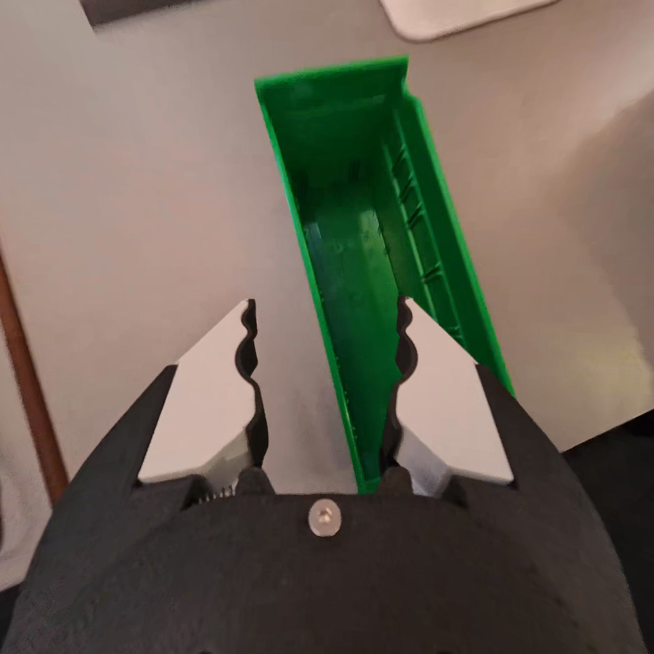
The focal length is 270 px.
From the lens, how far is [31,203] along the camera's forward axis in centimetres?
26.1

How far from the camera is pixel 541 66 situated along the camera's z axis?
31.1 cm

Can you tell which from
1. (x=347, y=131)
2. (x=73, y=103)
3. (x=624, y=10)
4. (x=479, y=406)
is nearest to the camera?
(x=479, y=406)

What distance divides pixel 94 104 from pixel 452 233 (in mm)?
369

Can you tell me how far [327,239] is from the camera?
271 millimetres

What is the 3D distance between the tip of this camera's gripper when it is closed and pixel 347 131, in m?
0.160

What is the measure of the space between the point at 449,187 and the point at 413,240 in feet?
0.395

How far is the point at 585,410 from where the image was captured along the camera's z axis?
0.265 meters

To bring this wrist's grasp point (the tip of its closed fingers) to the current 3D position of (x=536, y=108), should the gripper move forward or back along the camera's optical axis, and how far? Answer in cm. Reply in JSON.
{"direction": "forward", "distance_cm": 15.2}

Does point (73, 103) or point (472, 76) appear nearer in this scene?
point (73, 103)

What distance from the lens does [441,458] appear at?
0.062m

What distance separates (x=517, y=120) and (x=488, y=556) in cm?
41.1

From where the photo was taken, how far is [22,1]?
286 millimetres

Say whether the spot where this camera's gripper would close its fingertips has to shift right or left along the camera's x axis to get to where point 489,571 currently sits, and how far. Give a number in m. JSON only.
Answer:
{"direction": "right", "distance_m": 0.025}

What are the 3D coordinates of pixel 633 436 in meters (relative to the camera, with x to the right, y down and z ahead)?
(0.311, 0.111, 0.278)

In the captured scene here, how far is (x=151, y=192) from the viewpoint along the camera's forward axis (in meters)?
0.269

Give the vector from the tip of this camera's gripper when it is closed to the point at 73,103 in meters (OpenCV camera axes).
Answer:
(-0.255, -0.209, 0.124)

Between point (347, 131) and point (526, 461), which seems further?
point (347, 131)

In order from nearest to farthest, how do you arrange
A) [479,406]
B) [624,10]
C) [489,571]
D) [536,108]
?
[489,571], [479,406], [536,108], [624,10]

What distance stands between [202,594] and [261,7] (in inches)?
18.61

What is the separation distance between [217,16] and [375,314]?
36.5cm

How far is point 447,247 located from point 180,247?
236 mm

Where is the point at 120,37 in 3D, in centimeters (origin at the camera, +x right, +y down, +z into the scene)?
(-21.7, -30.4, 28.8)

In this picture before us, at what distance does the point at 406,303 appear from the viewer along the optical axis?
12.3 cm

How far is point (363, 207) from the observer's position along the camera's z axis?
0.909ft

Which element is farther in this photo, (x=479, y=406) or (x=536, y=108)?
(x=536, y=108)

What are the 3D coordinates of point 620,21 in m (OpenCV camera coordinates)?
(0.347, -0.360, 0.324)
